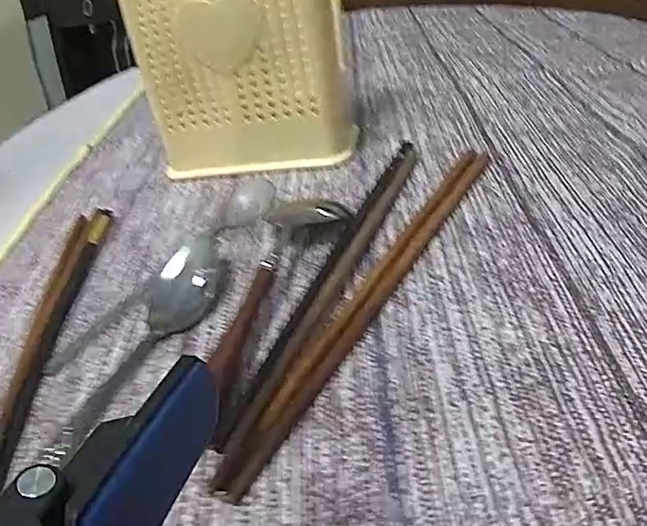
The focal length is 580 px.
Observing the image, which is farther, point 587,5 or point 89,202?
point 587,5

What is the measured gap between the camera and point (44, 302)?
0.29 meters

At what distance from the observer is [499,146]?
35.0 cm

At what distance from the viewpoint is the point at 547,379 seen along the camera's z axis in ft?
0.63

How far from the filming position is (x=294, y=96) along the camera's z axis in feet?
1.14

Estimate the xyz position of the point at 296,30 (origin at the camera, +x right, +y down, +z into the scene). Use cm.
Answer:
(-1.9, -13.4, 32.2)

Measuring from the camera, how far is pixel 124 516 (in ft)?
0.27

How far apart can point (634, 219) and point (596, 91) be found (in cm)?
19.6

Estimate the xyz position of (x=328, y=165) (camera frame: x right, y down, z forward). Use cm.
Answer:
(0.3, -6.2, 36.8)

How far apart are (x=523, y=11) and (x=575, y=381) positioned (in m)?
0.62

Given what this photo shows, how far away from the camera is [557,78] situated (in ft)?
1.43

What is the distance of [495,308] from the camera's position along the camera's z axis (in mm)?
229

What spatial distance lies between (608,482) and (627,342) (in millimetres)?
64

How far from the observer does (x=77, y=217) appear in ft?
1.25

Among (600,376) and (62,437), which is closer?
(600,376)

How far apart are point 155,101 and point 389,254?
0.20 m

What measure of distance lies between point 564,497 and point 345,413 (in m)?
0.08

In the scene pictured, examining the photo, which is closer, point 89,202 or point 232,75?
point 232,75

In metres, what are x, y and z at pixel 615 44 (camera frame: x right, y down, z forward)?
(0.284, -0.215, 0.494)

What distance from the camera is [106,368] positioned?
0.24 meters

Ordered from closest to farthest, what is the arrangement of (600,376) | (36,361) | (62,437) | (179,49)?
(600,376) < (62,437) < (36,361) < (179,49)

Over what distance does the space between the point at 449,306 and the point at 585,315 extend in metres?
0.06

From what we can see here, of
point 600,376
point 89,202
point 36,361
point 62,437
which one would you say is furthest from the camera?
point 89,202
